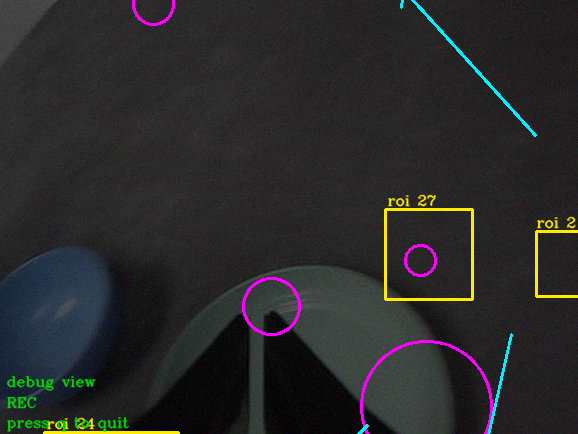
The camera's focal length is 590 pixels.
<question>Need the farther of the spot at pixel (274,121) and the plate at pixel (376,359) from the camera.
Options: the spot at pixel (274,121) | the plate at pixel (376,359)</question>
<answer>the spot at pixel (274,121)</answer>
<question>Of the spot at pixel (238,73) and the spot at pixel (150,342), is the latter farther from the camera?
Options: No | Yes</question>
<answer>No</answer>
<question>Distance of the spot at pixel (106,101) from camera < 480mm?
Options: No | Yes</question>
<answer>No</answer>
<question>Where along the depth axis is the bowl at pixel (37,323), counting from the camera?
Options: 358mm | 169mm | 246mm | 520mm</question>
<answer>520mm</answer>
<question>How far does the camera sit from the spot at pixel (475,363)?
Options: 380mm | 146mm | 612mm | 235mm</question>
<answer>380mm</answer>
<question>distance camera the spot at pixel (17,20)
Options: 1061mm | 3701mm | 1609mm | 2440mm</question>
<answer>1061mm</answer>
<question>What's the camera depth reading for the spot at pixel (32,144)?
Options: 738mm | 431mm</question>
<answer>738mm</answer>
